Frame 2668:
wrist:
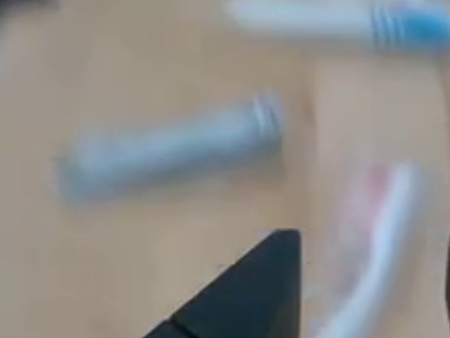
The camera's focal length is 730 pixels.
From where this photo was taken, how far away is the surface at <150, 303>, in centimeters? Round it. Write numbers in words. Twenty-two centimetres
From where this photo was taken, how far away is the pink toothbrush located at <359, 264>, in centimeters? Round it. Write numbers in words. Twenty-one centimetres
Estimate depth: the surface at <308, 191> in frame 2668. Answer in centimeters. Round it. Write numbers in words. Twenty-three centimetres
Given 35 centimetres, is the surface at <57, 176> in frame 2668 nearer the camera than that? Yes
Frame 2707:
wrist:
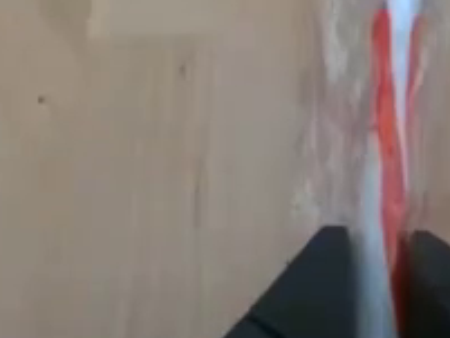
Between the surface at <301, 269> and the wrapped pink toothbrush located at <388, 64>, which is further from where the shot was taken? The wrapped pink toothbrush located at <388, 64>
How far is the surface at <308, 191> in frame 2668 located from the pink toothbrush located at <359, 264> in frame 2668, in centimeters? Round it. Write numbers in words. Three centimetres
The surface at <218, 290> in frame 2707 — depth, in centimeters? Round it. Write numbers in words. Ten centimetres
